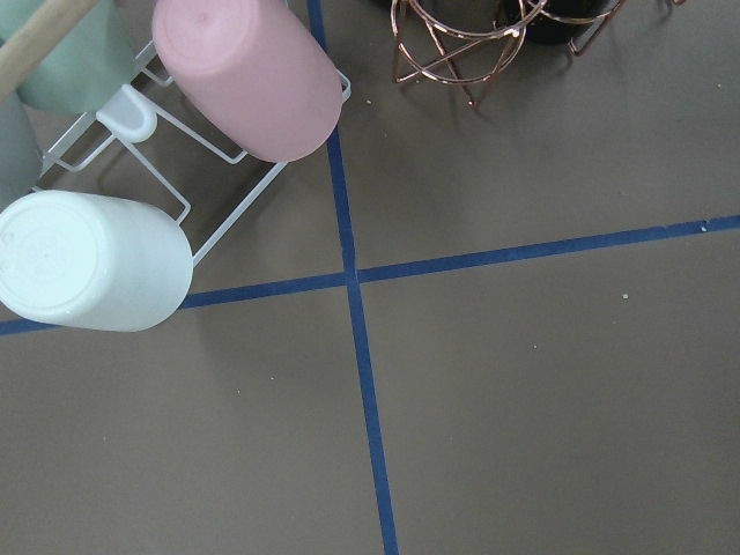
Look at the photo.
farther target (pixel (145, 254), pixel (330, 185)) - pixel (330, 185)
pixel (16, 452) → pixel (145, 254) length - 24 cm
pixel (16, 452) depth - 38 cm
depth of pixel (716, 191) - 40 cm
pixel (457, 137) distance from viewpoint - 40 cm
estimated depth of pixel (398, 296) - 39 cm
